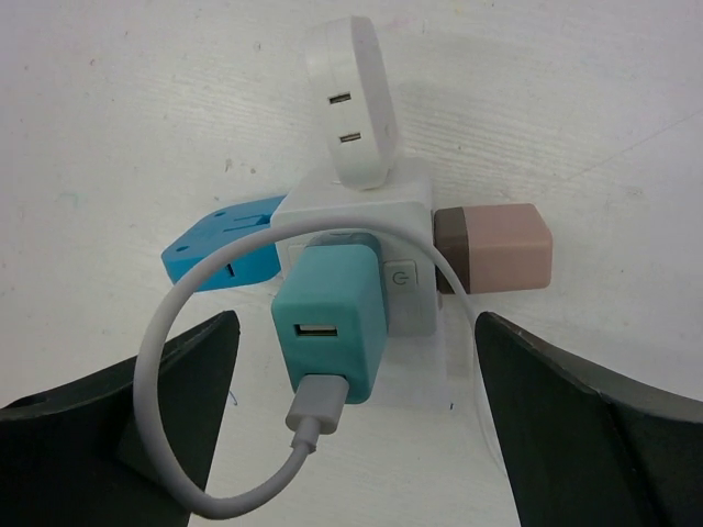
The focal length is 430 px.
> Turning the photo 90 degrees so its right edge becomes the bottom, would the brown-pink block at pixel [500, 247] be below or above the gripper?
below
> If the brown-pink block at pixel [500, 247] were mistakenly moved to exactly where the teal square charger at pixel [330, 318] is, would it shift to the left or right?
left
